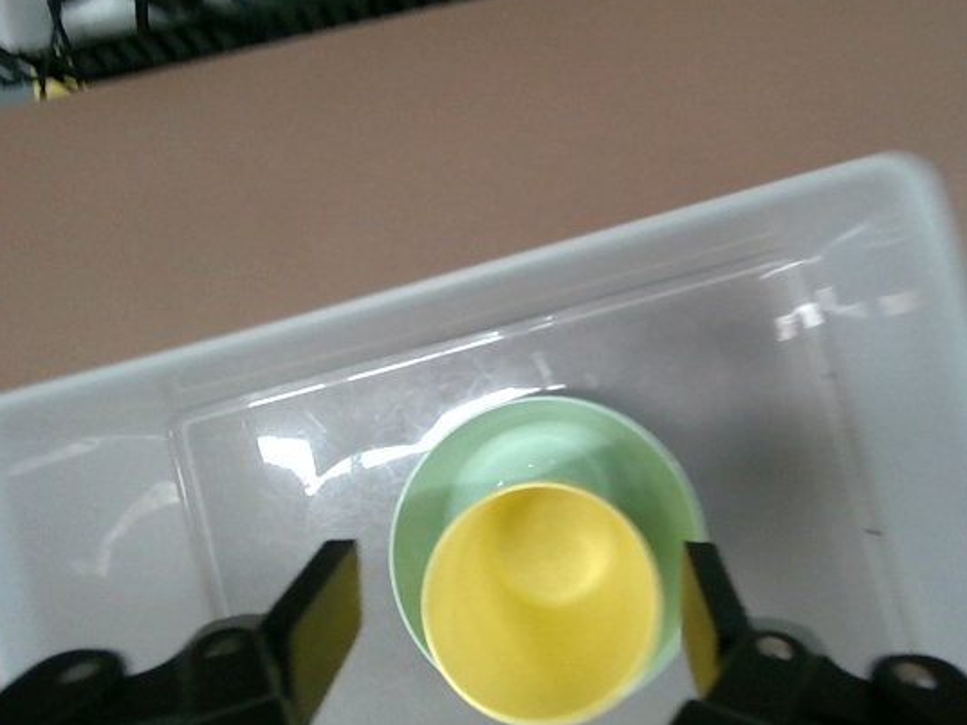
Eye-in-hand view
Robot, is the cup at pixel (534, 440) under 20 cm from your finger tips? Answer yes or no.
Yes.
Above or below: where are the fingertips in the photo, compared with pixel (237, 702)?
Above.
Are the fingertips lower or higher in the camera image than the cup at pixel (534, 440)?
Lower.
